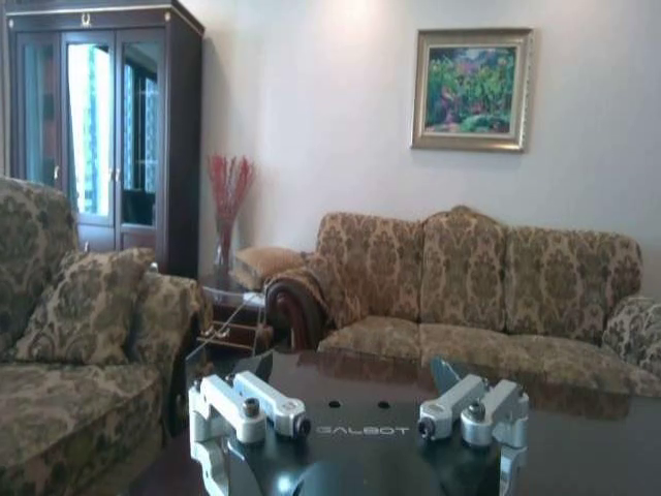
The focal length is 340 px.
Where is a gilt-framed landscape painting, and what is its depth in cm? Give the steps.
Pixel: (473, 71)
Endpoints: (417, 85), (529, 90)
Size in the image = √((529 - 417)² + (90 - 85)²) = 112 px
Real size ≈ 78.6 cm
Distance = focal length × real size / size in the image = 340 × 78.6 / 112 = 238.6 cm
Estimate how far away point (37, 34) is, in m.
2.782
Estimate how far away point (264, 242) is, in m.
2.845
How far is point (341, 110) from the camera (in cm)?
268.7
